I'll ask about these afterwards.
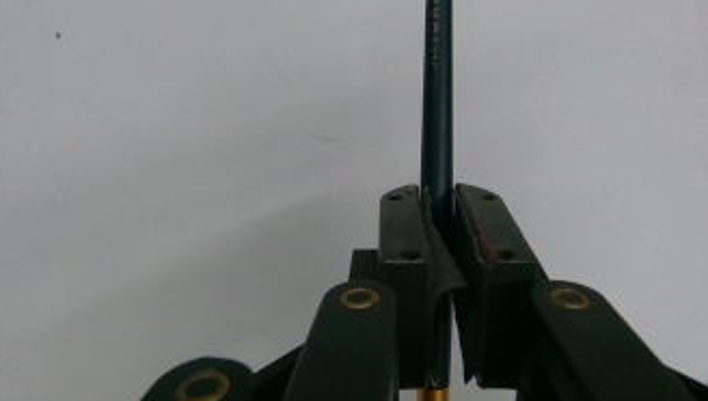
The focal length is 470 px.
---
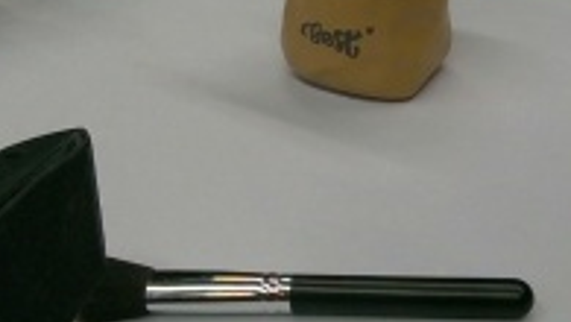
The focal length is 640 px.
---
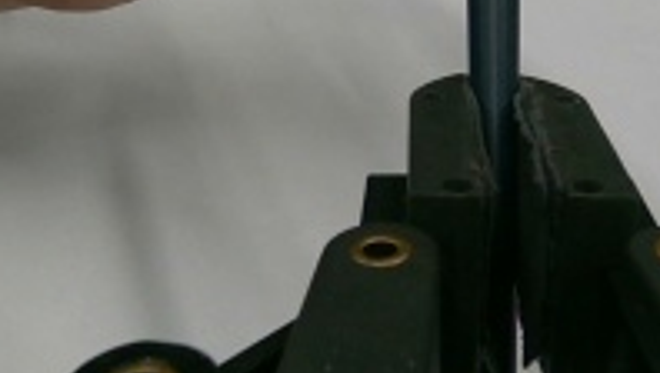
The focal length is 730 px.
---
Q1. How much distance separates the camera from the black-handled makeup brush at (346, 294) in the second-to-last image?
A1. I'd say 19.5 cm.

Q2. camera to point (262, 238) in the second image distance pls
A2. I'd estimate 23.5 cm.

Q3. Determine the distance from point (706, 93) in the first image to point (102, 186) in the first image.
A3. That's roughly 22.7 cm.

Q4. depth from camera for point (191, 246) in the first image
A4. Approximately 15.6 cm.

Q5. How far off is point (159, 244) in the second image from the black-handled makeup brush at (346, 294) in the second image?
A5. Straight line: 7.8 cm.

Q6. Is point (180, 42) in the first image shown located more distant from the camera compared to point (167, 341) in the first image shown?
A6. yep

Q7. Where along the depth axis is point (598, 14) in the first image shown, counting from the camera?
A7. 18.6 cm.

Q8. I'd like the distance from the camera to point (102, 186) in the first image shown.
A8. Somewhere near 16.1 cm.

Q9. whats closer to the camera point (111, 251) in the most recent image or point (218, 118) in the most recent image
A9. Point (111, 251) in the most recent image sits closer.

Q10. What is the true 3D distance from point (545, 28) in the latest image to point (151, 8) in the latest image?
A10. Approximately 16.2 cm.

